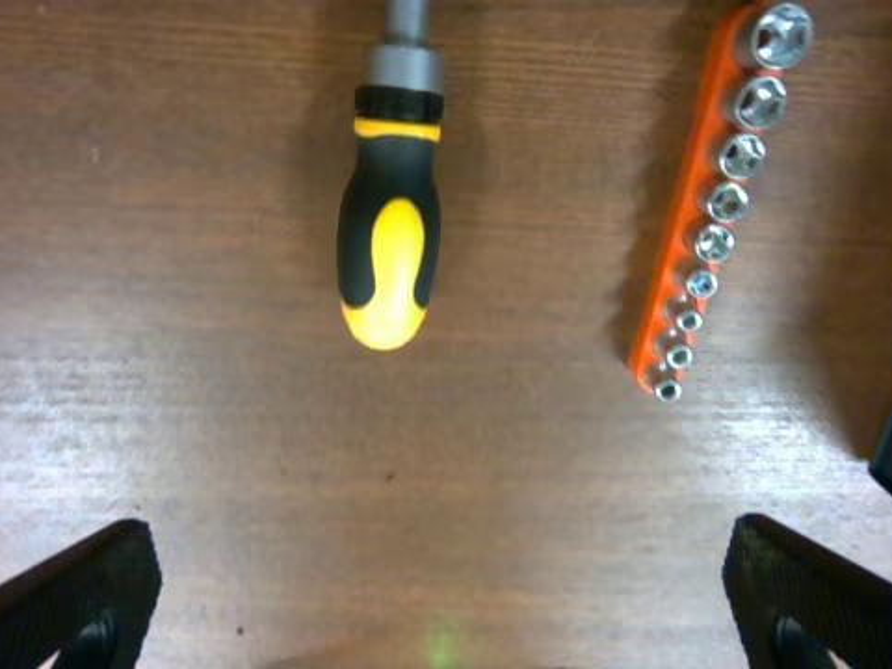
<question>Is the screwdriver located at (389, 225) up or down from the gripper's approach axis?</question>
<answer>The gripper should go up.</answer>
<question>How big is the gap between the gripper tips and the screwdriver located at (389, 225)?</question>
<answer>Around 9.5 cm to the screwdriver located at (389, 225).</answer>
